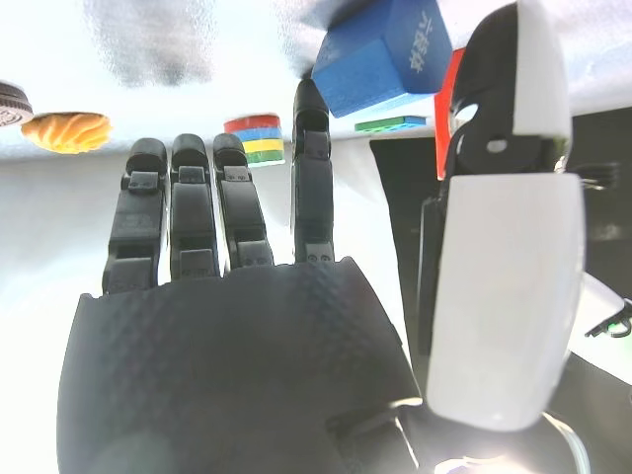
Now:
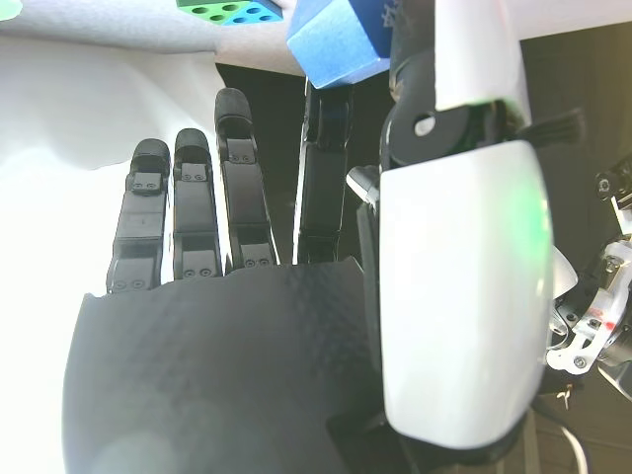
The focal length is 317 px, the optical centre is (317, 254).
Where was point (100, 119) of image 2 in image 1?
[281, 205]
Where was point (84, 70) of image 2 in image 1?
[274, 173]
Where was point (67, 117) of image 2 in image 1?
[263, 204]
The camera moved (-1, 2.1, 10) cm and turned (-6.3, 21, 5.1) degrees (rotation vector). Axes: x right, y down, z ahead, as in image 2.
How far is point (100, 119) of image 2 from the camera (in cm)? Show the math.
Match in image 1: (281, 205)
Lens distortion: too large to triangulate
Depth ≈ 27.6 cm
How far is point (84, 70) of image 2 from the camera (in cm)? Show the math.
Match in image 1: (274, 173)
Lens distortion: too large to triangulate
Depth ≈ 26.8 cm
